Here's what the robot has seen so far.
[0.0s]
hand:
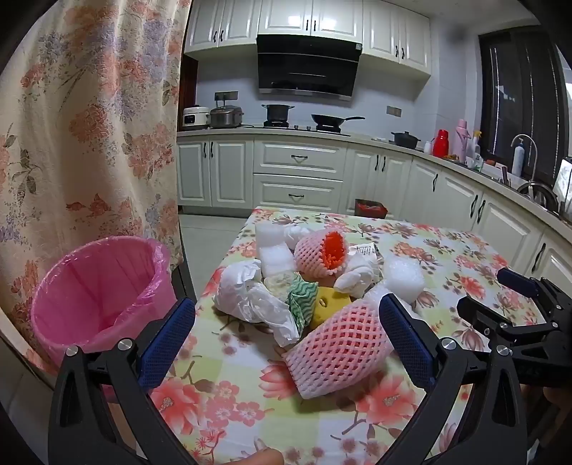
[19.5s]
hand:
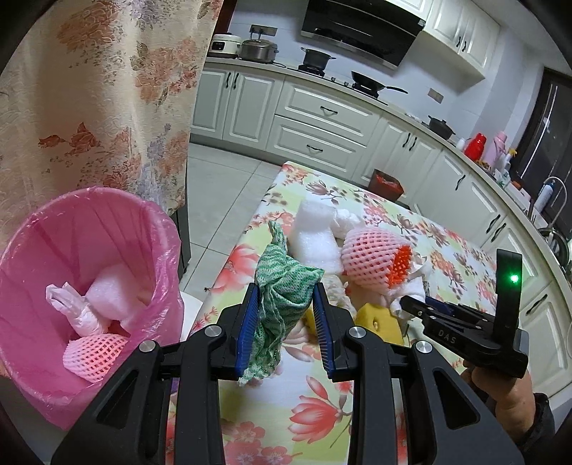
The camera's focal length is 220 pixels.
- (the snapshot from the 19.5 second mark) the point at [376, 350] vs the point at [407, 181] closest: the point at [376, 350]
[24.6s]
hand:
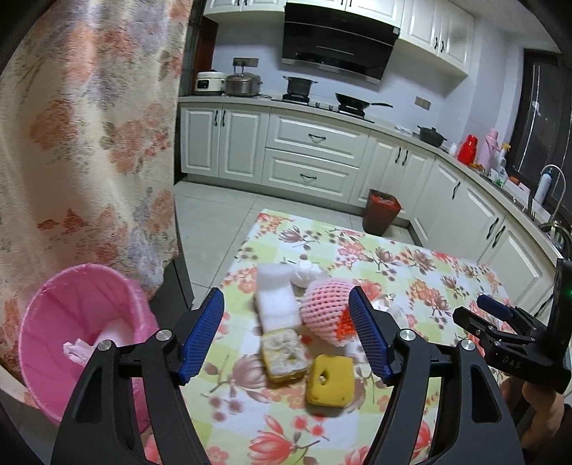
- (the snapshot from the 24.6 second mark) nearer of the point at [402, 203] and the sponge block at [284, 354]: the sponge block at [284, 354]
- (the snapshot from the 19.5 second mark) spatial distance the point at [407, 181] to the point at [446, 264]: 147.9cm
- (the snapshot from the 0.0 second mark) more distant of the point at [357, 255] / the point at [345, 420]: the point at [357, 255]
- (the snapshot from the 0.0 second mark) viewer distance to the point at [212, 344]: 23.9cm
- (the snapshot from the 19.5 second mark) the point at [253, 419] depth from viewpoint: 14.7cm
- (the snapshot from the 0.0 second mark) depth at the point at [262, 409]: 17.5cm
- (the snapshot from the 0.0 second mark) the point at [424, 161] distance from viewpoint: 141.1cm
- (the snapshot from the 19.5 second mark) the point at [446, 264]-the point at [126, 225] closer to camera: the point at [126, 225]
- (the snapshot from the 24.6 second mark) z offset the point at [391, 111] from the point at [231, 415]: 149.3cm
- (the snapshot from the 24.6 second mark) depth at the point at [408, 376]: 5.4cm
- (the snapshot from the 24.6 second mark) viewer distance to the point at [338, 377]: 22.3cm
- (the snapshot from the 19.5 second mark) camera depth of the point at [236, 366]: 6.4cm
